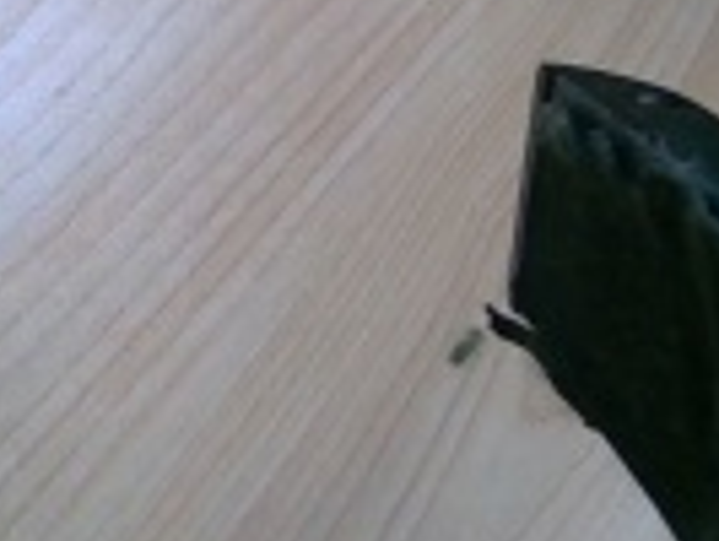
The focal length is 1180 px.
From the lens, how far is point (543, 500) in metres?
0.211

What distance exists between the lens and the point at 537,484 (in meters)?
0.212

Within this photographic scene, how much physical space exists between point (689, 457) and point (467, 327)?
0.126m

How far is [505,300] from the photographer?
22.2 centimetres

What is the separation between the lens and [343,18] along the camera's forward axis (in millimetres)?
229

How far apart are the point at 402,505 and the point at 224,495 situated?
30 millimetres

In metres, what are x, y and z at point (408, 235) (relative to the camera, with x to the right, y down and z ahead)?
(0.008, -0.007, 0.217)

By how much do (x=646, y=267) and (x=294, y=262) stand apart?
0.113m

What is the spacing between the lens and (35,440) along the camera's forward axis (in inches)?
6.66

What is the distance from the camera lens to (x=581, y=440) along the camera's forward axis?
0.220 m

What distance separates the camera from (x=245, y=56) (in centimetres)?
21.3

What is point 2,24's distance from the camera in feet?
0.623

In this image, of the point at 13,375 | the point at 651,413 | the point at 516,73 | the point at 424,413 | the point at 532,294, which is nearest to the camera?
the point at 651,413

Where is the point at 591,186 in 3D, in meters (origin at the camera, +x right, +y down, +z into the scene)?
(0.018, -0.007, 0.101)

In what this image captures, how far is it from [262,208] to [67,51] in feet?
0.141

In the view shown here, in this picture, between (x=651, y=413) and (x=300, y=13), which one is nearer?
(x=651, y=413)

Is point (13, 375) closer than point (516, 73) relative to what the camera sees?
Yes

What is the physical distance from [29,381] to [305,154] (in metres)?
0.067

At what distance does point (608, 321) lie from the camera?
100 mm

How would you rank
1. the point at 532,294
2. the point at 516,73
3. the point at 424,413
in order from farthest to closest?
the point at 516,73
the point at 424,413
the point at 532,294

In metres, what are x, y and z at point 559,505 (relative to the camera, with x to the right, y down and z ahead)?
(0.031, 0.038, 0.213)

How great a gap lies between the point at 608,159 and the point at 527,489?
120 millimetres

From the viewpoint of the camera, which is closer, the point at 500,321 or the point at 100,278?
the point at 100,278
